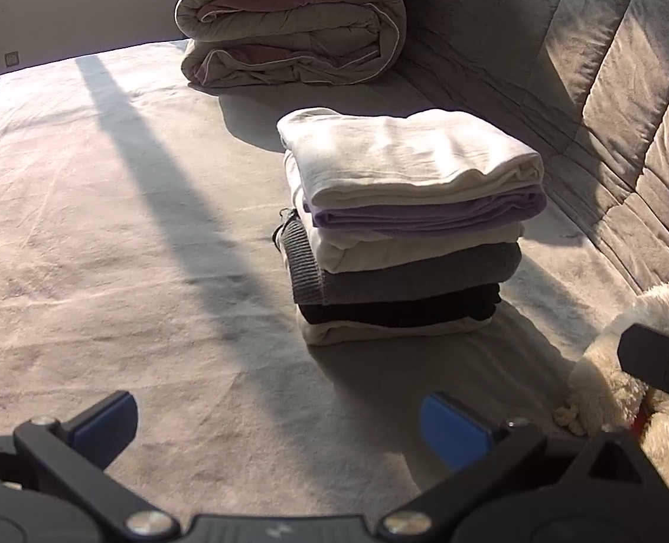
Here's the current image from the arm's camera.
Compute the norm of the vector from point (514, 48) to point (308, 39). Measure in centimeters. 43.9 centimeters
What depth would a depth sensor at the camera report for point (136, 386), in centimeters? 33.8 centimeters
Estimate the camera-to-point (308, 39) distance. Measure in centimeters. 87.8 centimeters
